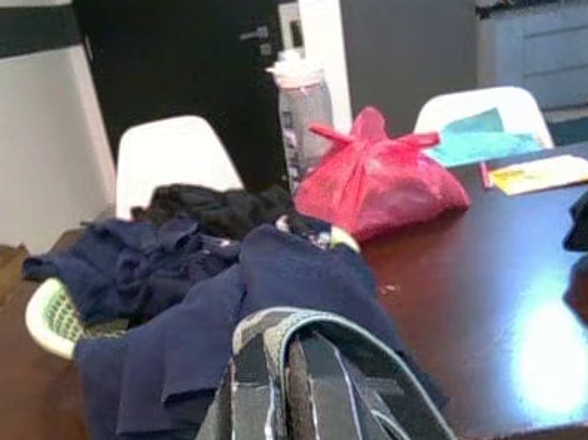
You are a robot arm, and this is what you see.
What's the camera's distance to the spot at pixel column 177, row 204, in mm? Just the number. 634
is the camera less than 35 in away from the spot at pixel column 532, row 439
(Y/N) Y
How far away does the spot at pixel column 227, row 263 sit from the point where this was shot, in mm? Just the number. 549
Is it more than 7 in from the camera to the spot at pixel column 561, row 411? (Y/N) Y
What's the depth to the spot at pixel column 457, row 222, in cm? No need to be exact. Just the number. 81
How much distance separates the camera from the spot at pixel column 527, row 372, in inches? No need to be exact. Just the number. 19
